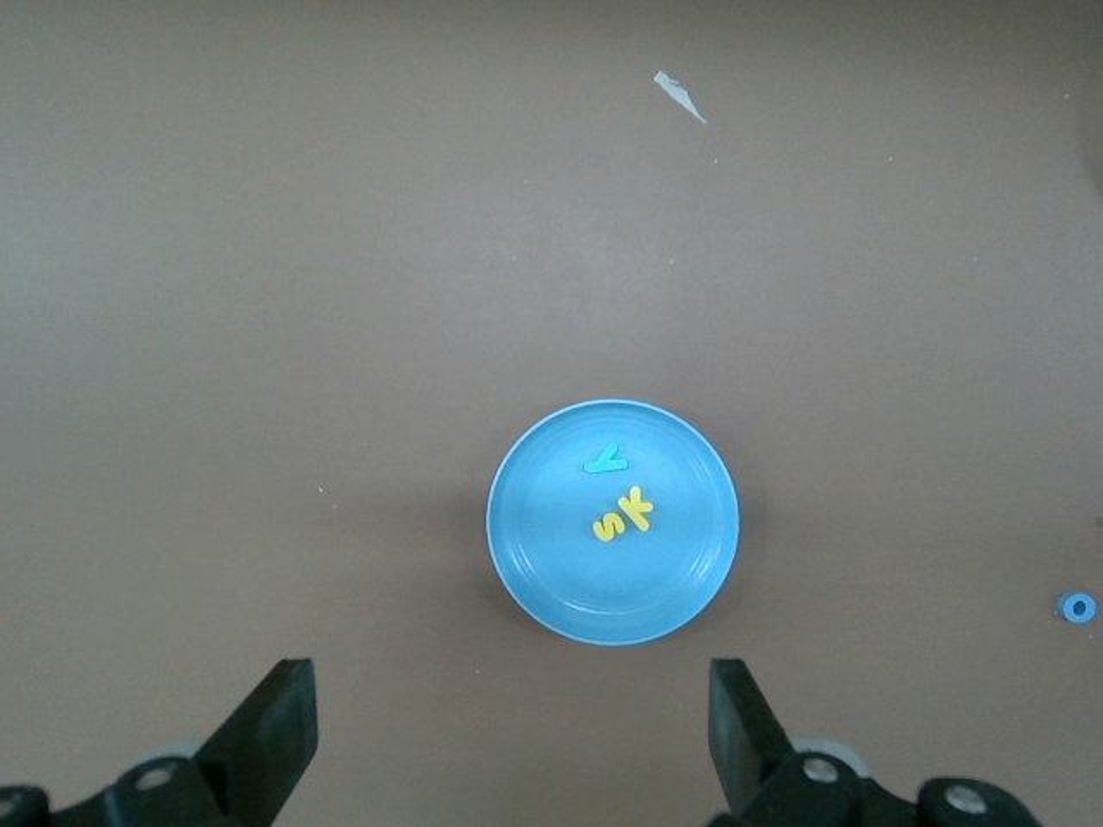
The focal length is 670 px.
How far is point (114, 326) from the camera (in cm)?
55.0
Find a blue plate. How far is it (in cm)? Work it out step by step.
Position in the image: (614, 507)
Edge pixels: (525, 434), (700, 610)
Size in pixels = √((700 − 525)² + (610 − 434)²) = 248 px
Actual size ≈ 19.7 cm
Depth = focal length × actual size ÷ size in pixels = 670 × 19.7 ÷ 248 = 53.2 cm
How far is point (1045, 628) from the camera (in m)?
0.542
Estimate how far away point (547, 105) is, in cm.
51.9
